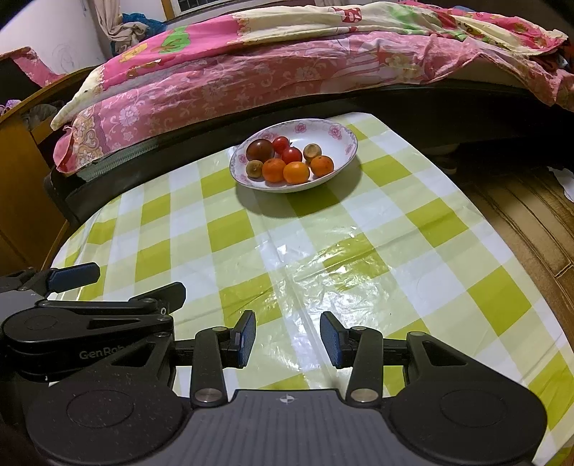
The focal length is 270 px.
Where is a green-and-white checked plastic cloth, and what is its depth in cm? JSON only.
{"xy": [358, 258], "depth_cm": 26.4}
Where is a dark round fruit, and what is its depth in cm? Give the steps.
Pixel: (259, 150)
Endpoints: (246, 148), (274, 151)
Size in pixels = sqrt((274 - 246)^2 + (151 - 148)^2) = 28 px
Physical size ≈ 4.0 cm
Depth = focal length * physical size / size in pixels = 270 * 4.0 / 28 = 38.6 cm
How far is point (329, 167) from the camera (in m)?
0.327
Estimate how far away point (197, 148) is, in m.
0.439
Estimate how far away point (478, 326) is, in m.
0.188
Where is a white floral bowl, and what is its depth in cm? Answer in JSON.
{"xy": [341, 138], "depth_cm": 37.0}
